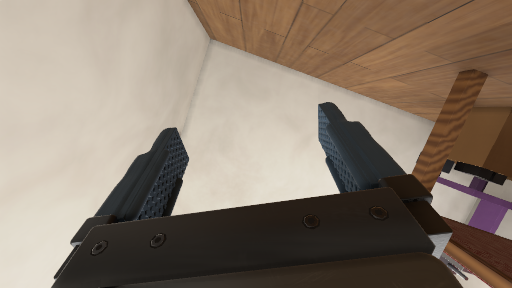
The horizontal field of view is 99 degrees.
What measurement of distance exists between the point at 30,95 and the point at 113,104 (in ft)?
1.188

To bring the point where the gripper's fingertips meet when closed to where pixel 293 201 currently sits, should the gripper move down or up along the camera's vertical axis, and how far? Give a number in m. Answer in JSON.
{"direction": "down", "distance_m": 0.025}

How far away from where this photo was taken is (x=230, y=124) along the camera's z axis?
2110 mm

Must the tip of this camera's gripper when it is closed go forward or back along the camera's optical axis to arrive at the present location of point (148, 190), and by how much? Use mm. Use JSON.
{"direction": "back", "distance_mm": 52}

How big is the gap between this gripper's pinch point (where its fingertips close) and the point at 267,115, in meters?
1.970

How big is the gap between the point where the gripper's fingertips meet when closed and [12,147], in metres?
0.781

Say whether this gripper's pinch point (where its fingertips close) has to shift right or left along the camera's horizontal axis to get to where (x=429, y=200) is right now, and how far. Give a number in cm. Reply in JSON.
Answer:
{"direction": "right", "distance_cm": 6.0}

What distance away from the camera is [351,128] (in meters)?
0.110

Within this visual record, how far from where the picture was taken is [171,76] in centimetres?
144.3

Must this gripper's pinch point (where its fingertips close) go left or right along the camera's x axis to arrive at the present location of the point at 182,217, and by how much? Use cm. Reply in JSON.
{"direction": "left", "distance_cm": 1.8}

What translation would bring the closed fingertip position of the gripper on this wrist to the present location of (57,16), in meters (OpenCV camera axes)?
(-0.526, -0.333, 0.436)

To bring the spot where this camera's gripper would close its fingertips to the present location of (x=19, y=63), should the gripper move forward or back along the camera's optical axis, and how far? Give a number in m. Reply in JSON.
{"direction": "forward", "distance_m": 0.385}

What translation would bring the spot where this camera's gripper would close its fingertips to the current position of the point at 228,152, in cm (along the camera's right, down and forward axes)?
(-26.4, 9.0, 199.8)

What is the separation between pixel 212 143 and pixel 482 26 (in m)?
1.871

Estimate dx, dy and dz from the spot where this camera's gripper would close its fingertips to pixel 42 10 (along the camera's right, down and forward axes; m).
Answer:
(-0.526, -0.324, 0.395)

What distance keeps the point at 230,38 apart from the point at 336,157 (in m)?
1.877

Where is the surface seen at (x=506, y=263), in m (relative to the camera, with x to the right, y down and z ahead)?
(0.826, 0.394, 0.727)

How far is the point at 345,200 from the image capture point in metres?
0.063

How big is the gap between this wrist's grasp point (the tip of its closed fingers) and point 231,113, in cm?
197.5

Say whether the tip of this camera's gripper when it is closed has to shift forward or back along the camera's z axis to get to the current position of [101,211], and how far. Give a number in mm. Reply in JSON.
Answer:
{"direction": "back", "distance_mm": 63}
